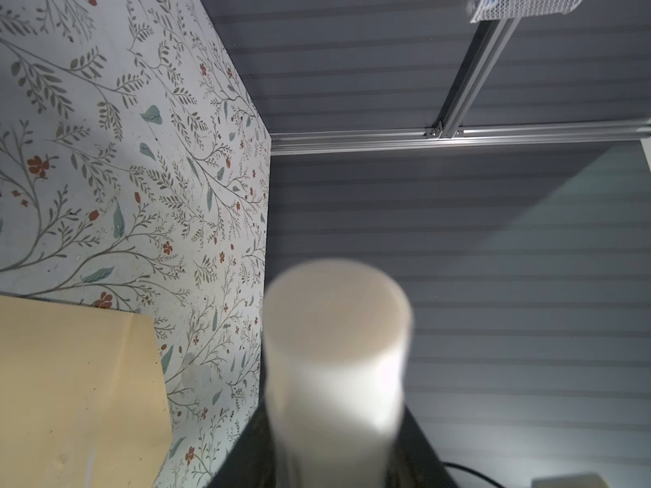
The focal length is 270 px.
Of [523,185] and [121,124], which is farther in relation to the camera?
[523,185]

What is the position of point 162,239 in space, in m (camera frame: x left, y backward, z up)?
(0.180, -0.306, 0.005)

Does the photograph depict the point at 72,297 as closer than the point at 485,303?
Yes

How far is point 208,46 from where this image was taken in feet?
1.331

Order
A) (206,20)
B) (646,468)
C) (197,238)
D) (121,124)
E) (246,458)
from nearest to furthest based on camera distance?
1. (246,458)
2. (121,124)
3. (197,238)
4. (206,20)
5. (646,468)

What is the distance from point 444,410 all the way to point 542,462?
0.668 feet

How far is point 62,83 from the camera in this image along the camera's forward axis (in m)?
0.204

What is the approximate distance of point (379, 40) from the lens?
47.3 centimetres

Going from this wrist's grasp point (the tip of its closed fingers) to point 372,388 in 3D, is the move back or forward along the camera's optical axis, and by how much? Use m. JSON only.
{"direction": "back", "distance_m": 0.031}

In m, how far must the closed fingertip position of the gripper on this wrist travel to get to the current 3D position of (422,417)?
0.610

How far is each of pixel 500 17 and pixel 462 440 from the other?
68.2cm

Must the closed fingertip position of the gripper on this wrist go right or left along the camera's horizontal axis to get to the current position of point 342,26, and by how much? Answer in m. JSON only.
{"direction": "right", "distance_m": 0.028}

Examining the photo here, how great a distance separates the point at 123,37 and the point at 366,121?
51.9 centimetres

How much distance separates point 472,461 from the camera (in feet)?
1.831

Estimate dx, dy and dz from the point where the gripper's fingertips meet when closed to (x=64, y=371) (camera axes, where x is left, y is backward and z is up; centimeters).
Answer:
(18.8, -10.5, -3.5)

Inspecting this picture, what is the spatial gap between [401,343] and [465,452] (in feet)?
2.253

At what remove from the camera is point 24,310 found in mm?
178

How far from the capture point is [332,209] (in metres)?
0.707

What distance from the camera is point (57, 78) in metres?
0.201

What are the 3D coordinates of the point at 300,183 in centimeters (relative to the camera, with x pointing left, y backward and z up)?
(6.7, -73.3, 15.0)

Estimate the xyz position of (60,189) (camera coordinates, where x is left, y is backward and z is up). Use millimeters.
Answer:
(192, -202, 37)

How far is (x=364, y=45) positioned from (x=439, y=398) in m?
0.674

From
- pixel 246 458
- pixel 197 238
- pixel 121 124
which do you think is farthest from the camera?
pixel 197 238

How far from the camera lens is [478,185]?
2.225 feet

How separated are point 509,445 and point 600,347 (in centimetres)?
27.9

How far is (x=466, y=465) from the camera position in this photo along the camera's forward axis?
21.97 inches

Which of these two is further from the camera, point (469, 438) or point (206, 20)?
point (469, 438)
